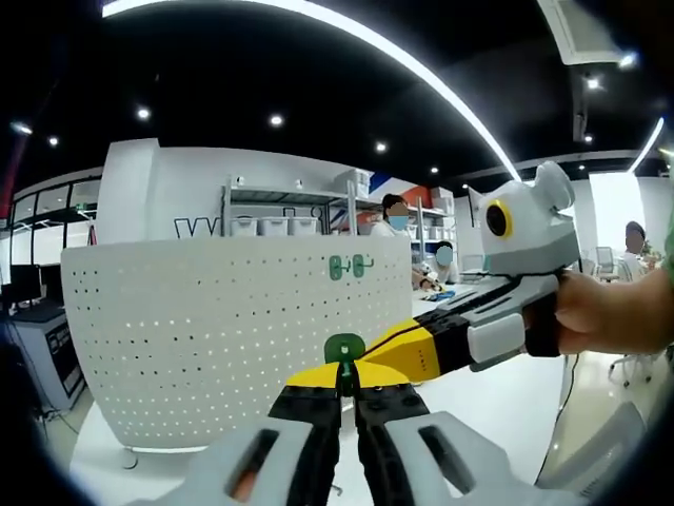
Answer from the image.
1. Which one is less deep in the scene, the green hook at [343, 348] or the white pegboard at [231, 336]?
The green hook, by the look of it.
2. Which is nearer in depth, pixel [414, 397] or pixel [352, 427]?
The closer one is pixel [414, 397].
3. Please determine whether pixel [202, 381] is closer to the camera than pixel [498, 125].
yes
